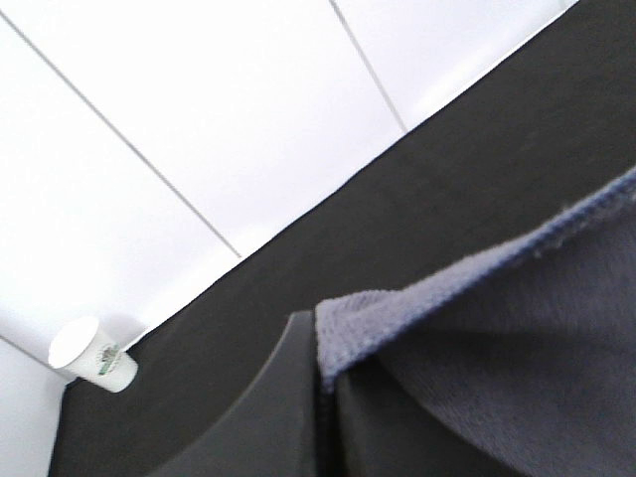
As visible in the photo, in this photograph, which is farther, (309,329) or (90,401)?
(90,401)

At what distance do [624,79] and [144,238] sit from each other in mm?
698

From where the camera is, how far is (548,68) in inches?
28.92

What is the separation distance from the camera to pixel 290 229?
82.2 cm

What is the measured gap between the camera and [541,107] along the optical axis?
67.7 centimetres

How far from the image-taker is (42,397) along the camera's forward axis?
0.77 metres

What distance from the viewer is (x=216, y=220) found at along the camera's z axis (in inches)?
30.52

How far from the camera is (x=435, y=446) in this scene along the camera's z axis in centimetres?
6.5

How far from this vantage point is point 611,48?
689 millimetres

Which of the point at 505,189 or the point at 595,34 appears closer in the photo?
the point at 505,189

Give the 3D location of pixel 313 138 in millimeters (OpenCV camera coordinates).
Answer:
(-4, -123, 771)

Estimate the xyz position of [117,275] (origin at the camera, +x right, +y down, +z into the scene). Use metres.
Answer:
(-0.308, 0.091, 0.767)

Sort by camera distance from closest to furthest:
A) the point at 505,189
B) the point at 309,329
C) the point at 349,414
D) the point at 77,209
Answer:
the point at 349,414, the point at 309,329, the point at 505,189, the point at 77,209

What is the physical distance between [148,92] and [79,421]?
0.52 meters

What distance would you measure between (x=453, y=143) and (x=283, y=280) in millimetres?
325

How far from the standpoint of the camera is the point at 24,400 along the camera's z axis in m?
0.74

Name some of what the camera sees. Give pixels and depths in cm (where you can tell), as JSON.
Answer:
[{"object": "paper cup", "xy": [94, 356], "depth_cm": 69.0}, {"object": "towel", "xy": [466, 329]}]

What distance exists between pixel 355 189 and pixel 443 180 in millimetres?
158
